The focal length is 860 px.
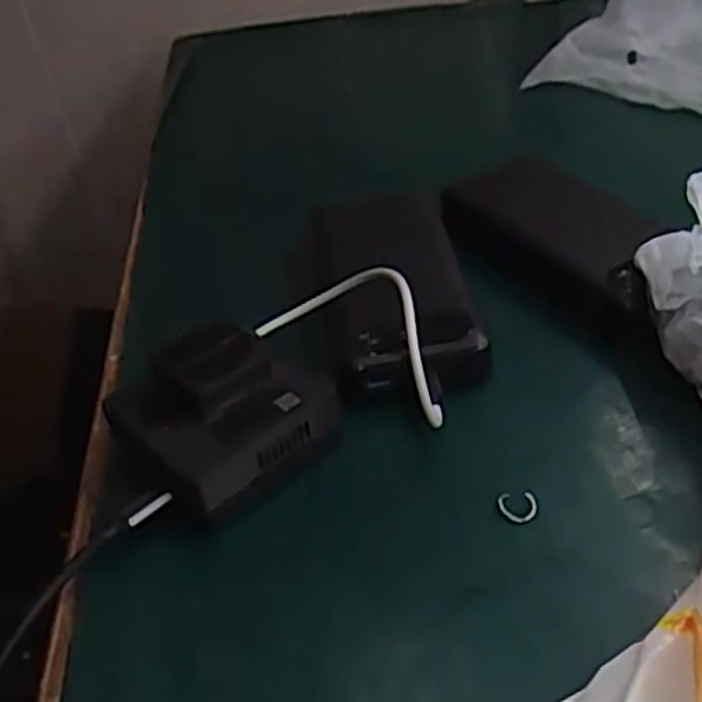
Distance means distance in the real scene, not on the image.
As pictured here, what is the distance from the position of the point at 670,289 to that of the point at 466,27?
52.3 centimetres

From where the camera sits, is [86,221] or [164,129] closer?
[164,129]

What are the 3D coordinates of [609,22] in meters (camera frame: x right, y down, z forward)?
(0.197, -0.247, 0.666)

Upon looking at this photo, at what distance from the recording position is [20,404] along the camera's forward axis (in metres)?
0.920

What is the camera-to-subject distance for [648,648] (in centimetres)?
26.4

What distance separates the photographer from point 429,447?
14.32 inches

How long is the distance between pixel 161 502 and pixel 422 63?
580 mm

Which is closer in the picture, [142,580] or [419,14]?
[142,580]

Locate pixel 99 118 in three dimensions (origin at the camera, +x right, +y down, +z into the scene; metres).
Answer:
(-0.260, -0.239, 0.937)

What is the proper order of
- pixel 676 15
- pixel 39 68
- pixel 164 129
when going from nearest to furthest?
pixel 676 15 < pixel 164 129 < pixel 39 68

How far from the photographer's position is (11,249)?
104.7 cm

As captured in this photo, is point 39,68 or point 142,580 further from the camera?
point 39,68

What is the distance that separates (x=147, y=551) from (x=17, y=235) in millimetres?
779

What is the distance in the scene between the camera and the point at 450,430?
1.212ft

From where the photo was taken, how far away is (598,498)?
34.6 centimetres

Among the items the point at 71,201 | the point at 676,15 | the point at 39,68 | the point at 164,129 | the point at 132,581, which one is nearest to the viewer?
the point at 132,581

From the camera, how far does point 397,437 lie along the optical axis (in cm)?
37.0

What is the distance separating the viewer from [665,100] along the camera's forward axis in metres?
0.606

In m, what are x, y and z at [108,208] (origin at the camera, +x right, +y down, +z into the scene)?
(-0.271, -0.157, 1.005)

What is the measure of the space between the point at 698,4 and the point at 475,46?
0.228 meters

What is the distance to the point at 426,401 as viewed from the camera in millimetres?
372

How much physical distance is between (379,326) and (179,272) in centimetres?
28.1

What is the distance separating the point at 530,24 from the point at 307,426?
1.935ft
